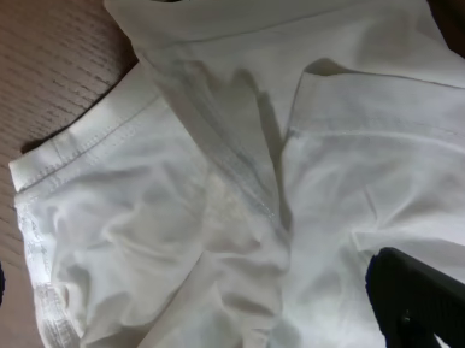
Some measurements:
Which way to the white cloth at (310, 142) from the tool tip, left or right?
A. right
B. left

A

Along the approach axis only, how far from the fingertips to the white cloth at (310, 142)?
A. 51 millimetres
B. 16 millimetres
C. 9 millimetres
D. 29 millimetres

A

